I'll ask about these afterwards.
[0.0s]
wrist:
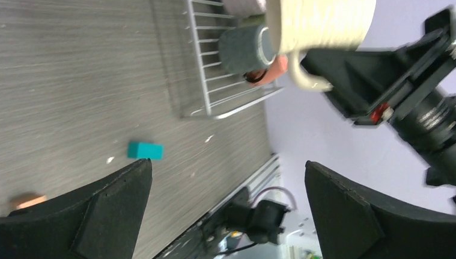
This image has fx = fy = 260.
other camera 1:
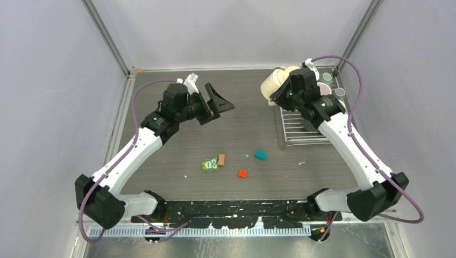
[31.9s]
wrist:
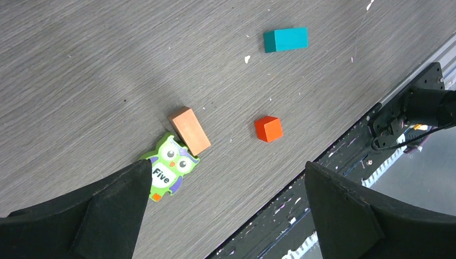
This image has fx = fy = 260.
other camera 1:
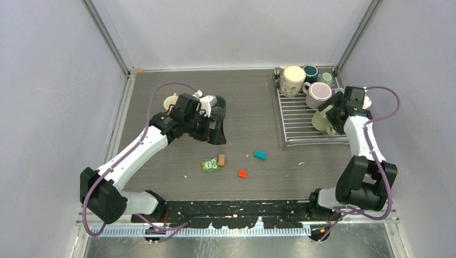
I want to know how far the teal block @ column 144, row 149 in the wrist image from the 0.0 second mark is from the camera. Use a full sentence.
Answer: Along the camera's viewing axis, the teal block @ column 144, row 149 in the wrist image from the 0.0 second mark is 15.8 in out.
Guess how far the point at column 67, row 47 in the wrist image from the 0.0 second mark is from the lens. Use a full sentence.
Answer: Measured from the camera, the point at column 67, row 47 in the wrist image from the 0.0 second mark is 13.1 in away.
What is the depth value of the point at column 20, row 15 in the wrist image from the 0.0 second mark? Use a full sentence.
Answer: The distance between the camera and the point at column 20, row 15 in the wrist image from the 0.0 second mark comes out to 11.5 in.
